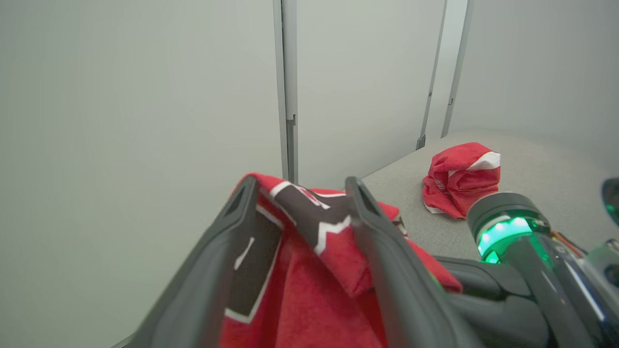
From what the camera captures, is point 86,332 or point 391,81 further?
point 391,81

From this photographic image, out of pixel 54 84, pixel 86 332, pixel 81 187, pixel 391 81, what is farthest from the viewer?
pixel 391 81

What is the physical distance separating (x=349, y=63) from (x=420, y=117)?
79.3 centimetres

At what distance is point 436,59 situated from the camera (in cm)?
134.0

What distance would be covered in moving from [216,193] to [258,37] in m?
0.401

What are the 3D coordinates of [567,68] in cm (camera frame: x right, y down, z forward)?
(107.2, -40.6, 91.5)

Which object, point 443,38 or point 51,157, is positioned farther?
point 443,38

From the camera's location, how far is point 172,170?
1.676 ft

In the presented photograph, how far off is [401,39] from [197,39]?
0.885 metres

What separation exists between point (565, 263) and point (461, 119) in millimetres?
1509

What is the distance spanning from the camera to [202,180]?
1.857 ft

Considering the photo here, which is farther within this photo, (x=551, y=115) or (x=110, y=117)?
(x=551, y=115)

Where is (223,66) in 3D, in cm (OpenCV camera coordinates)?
(-19.3, -22.7, 53.0)

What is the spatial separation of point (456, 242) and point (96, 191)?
25.76 inches

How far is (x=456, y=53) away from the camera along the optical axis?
1.270 meters

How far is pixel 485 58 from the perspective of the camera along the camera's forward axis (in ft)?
3.820

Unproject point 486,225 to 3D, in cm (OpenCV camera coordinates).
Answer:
(10.9, 3.6, 14.1)

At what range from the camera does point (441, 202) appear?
0.464 metres

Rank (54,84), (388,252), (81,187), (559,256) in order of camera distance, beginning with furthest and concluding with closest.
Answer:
(81,187), (54,84), (559,256), (388,252)

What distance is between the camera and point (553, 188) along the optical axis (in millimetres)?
541

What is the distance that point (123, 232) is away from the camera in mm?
472

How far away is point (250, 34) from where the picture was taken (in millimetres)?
553

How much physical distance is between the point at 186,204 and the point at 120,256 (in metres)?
0.162
